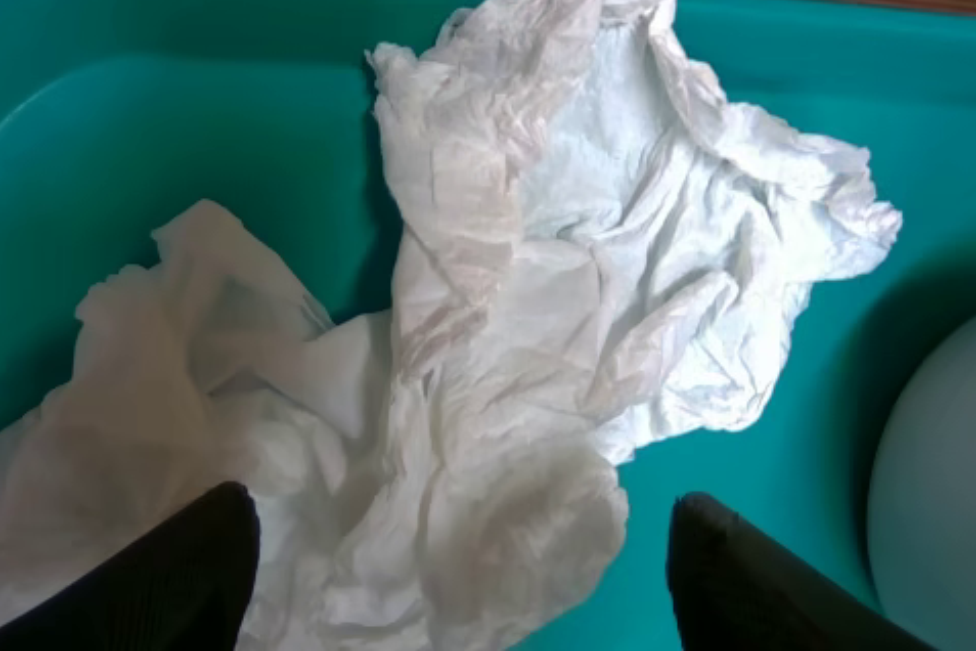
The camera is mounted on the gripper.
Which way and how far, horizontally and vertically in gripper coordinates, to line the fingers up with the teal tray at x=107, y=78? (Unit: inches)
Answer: Left by 2.5in and up by 2.1in
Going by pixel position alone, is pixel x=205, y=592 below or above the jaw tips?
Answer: Below
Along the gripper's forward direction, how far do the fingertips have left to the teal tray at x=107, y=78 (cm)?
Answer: 5.1cm
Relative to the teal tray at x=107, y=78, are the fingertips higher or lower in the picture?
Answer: Lower
